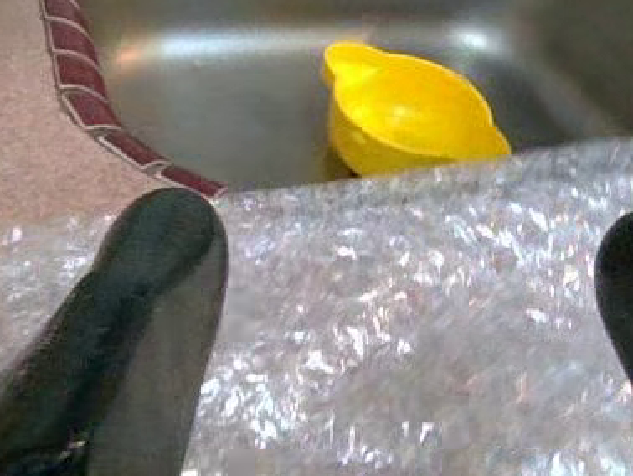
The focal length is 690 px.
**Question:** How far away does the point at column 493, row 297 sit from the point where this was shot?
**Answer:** Approximately 150 mm.

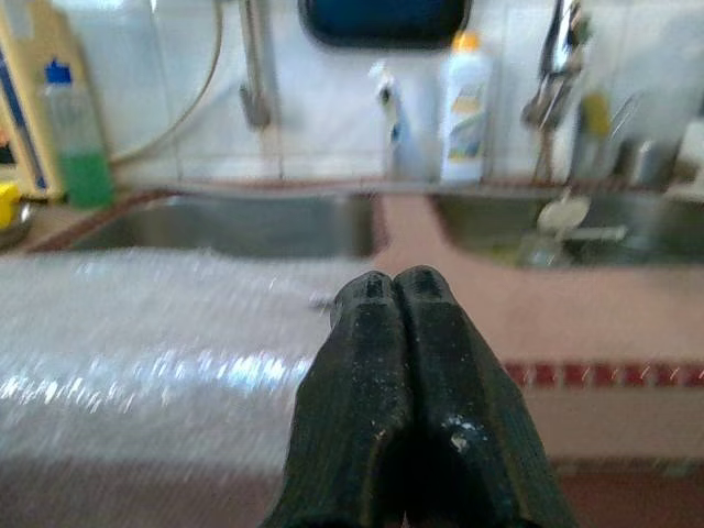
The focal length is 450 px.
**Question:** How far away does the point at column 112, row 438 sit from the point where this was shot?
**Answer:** Approximately 297 mm.

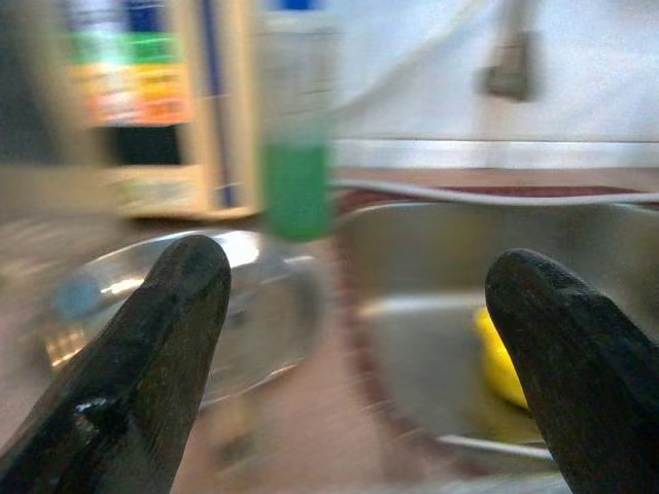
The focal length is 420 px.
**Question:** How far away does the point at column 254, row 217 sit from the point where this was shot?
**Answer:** Approximately 368 mm.

